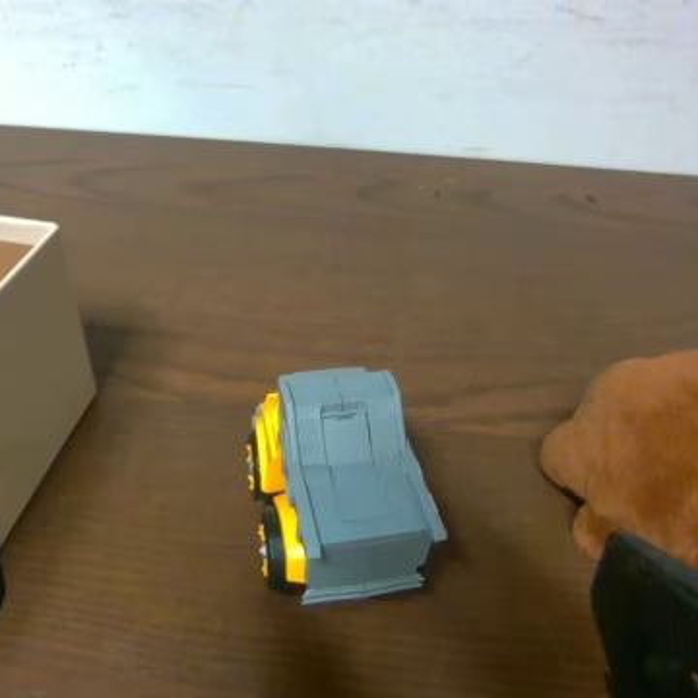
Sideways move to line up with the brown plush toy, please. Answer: 0.147 m to the right
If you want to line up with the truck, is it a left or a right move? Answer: Right
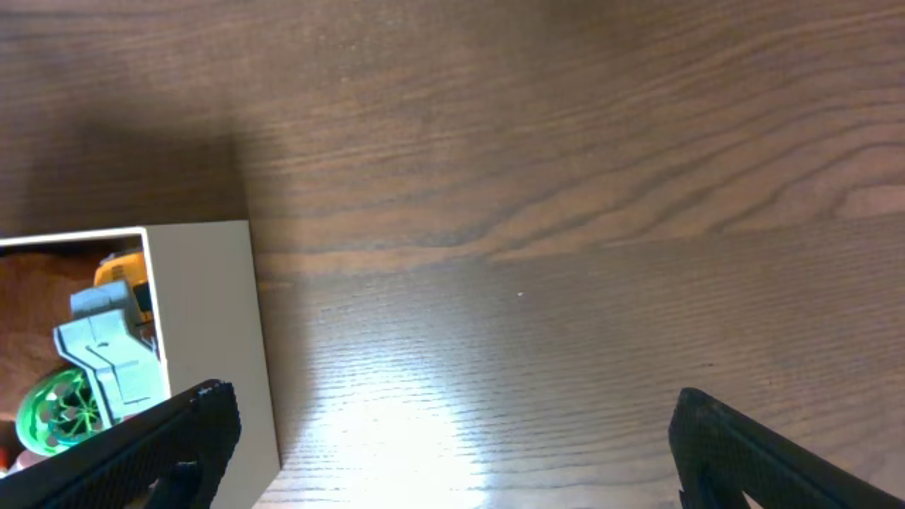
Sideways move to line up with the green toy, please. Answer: 0.226 m to the left
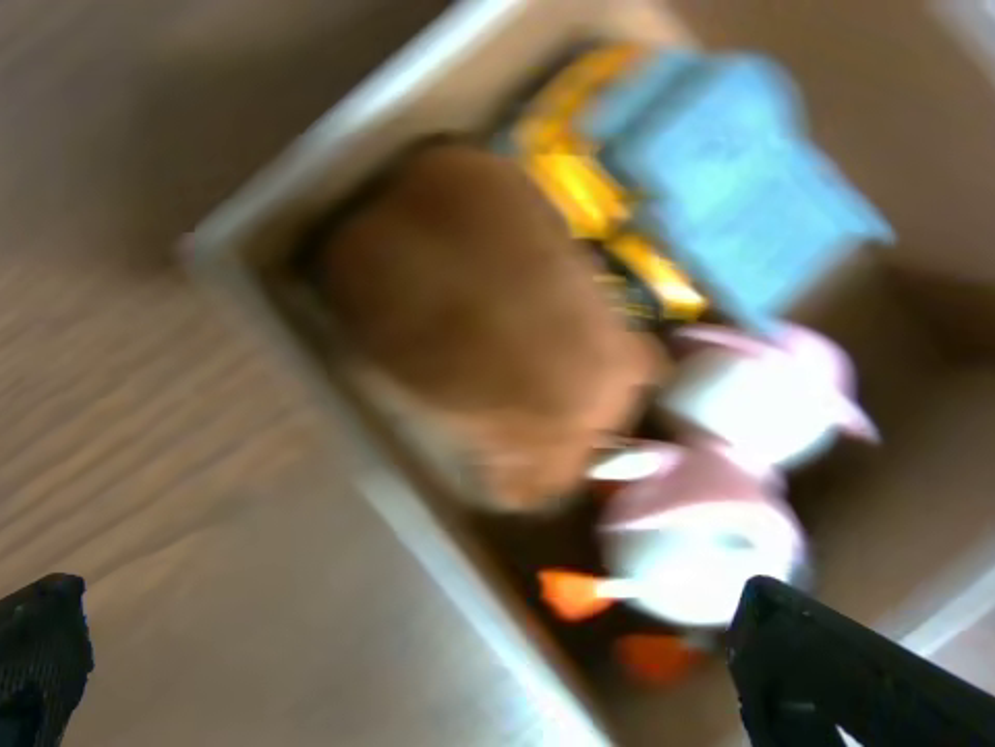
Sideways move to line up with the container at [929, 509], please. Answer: 0.166 m to the right
